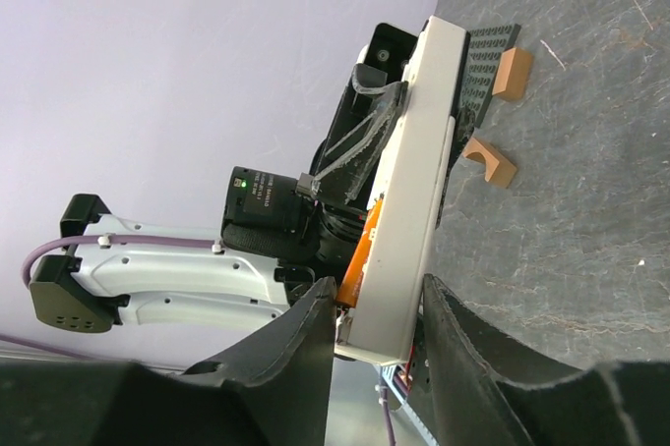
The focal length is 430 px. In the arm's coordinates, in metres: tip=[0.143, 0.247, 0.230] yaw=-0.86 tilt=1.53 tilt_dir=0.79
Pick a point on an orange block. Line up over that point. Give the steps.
Orange block: at (517, 59)
Going straight down, the gripper lands at: (379, 285)
Offset right in the image ≈ -0.062 m (measured parallel to the ground, though from here the point appears right of the landing spot)
Offset up in the image ≈ 0.349 m
Image right, in the arm's axes = (cos(yaw), sin(yaw)) = (cos(-0.86), sin(-0.86)) = (0.652, -0.758)
Image up, in the arm's axes = (-sin(yaw), cos(yaw)) = (0.758, 0.652)
Move = offset right × image right + offset up × image up = -0.062 × (0.652, -0.758) + 0.349 × (0.758, 0.652) = (0.224, 0.275) m
Target = tip + move = (0.143, 0.247) + (0.224, 0.275) = (0.367, 0.522) m
Length of the move = √(0.224² + 0.275²) = 0.355 m
Lined up to begin with (within 0.02 m)? 0.355 ≥ 0.02, so no
